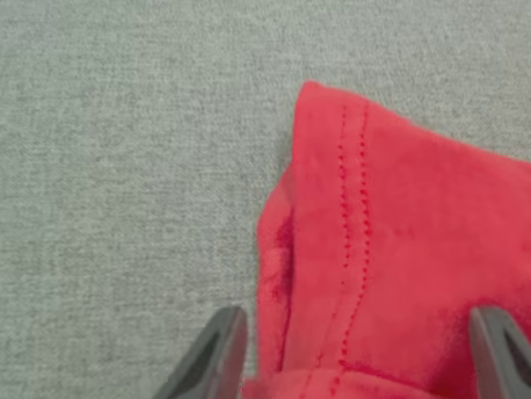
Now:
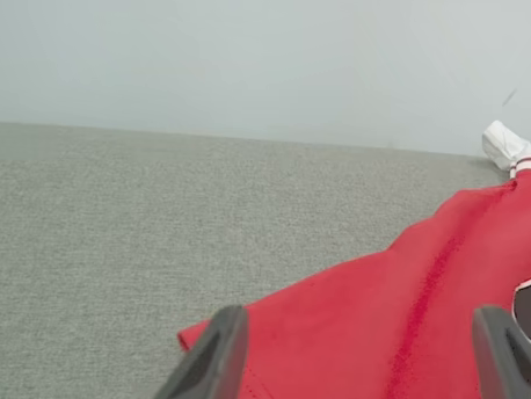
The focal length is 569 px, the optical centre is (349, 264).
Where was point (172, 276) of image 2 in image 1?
[152, 41]
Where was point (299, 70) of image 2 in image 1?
out of view
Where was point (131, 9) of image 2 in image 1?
out of view
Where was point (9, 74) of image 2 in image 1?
out of view
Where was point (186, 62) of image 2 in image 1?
out of view
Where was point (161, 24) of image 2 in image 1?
out of view
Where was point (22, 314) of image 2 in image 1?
out of view
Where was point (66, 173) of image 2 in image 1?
out of view
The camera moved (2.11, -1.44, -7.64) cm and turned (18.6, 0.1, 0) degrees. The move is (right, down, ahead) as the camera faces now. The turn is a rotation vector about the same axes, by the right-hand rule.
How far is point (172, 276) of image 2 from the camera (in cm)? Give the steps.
Match in image 1: (152, 41)
Lens distortion: small
Without the rotation = (152, 41) rotated by (-18.6, -0.1, 0) degrees = (164, 236)
Shift in y = 236 - 276 = -40 px
Pixels from centre = 236 - 264 = -28 px
Depth = (focal length * move down - pixels from centre * move ahead) / shift = (569 * (-1.44) - (-28) * (-7.64)) / (-40) = (-819.36 - 213.92) / (-40) = -1033.28 / (-40) = 25.8 cm
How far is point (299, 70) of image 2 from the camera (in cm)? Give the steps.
Match in image 1: out of view, so can't triangulate
Depth ≈ 52.6 cm
